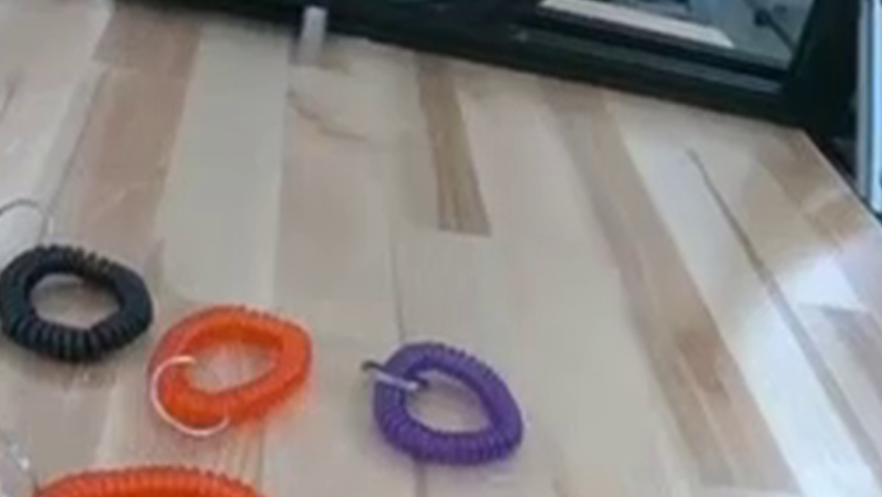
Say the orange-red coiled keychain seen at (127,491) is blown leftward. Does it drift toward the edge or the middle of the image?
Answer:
the edge
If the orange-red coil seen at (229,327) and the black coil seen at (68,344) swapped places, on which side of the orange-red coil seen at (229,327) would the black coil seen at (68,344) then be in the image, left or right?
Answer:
right
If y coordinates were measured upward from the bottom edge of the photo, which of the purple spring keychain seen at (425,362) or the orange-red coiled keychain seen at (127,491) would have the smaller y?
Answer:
the orange-red coiled keychain
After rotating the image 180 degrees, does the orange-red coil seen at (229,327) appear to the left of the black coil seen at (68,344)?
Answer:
yes
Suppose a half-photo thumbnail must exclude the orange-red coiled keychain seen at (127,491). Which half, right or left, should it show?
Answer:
right
